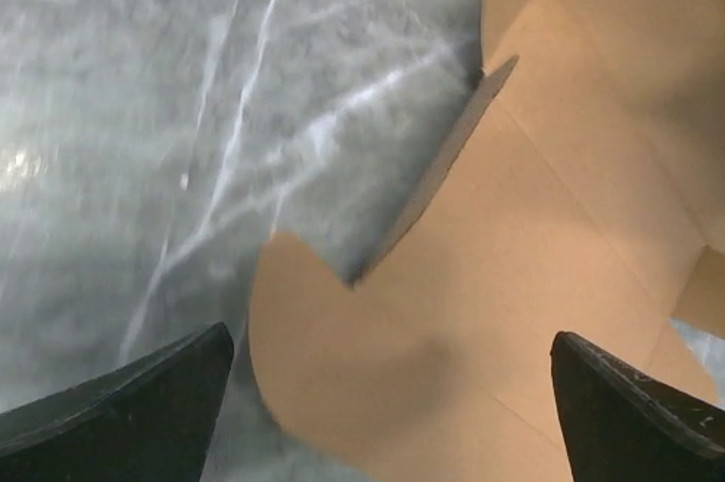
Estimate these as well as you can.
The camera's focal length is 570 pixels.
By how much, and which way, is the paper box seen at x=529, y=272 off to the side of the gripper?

It's 55 millimeters right.

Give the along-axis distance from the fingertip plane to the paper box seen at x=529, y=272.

Around 73 millimeters to go.

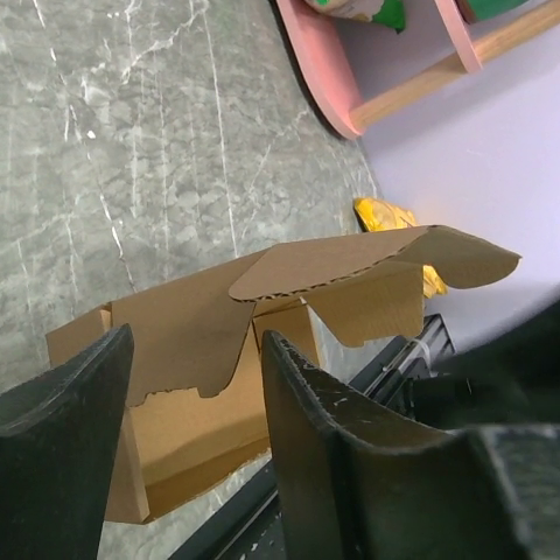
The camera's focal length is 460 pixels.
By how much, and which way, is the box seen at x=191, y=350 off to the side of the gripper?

It's 2 millimeters left.

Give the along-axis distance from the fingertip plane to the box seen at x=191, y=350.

Around 8 millimeters to go.

